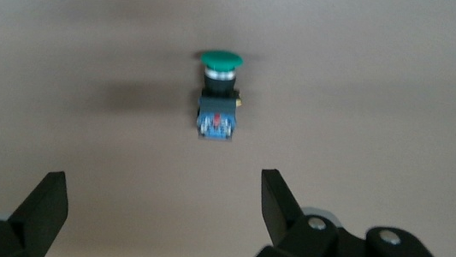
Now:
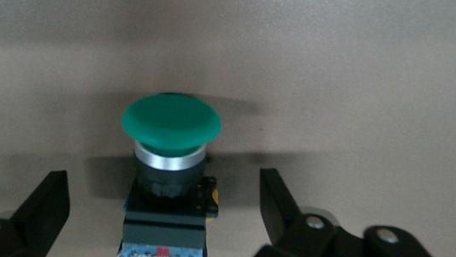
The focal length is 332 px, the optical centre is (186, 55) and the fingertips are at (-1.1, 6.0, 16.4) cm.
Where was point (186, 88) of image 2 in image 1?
[225, 48]
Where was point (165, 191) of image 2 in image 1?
[218, 90]
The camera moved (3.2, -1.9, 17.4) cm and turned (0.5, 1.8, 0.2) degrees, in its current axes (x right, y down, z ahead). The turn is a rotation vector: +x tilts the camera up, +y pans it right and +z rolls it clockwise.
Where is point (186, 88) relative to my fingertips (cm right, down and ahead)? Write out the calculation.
Match in image 1: (225, 48)
Lens distortion: small
Corrected for the turn = (225, 48) rotated by (-0.5, -1.8, -0.2) degrees = (214, 51)
Parallax in y = 51 - 88 = -37 px
Pixels from centre = 51 - 55 = -4 px
Depth = (focal length × move down - pixels from centre × move ahead) / parallax = (332 × (-1.9) - (-4) × 17.4) / (-37) = (-630.8 - (-69.6)) / (-37) = -561.2 / (-37) = 15.2 cm
Right of the camera = (x - centre x) × depth / focal length = (186 - 186) × 15.2 / 332 = 0.0 cm
Down from the camera = (y - centre y) × depth / focal length = (88 - 55) × 15.2 / 332 = 1.5 cm
From the fingertips = (right, down, depth) - fingertips = (0.0, 1.5, 15.2) - (-1.1, 6.0, 16.4) = (1.1, -4.5, -1.2) cm
Between the fingers? no
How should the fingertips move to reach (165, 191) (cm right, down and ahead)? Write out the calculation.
Match in image 1: (218, 90)
Lens distortion: small
Corrected for the turn = (218, 90) rotated by (-0.5, -1.8, -0.2) degrees = (208, 93)
Parallax in y = 93 - 191 = -98 px
Pixels from centre = 93 - 55 = 38 px
Depth = (focal length × move down - pixels from centre × move ahead) / parallax = (332 × (-1.9) - 38 × 17.4) / (-98) = (-630.8 - 661.2) / (-98) = -1292 / (-98) = 13.2 cm
Right of the camera = (x - centre x) × depth / focal length = (165 - 186) × 13.2 / 332 = -0.8 cm
Down from the camera = (y - centre y) × depth / focal length = (191 - 55) × 13.2 / 332 = 5.4 cm
From the fingertips = (right, down, depth) - fingertips = (-0.8, 5.4, 13.2) - (-1.1, 6.0, 16.4) = (0.3, -0.6, -3.2) cm
Between the fingers? maybe
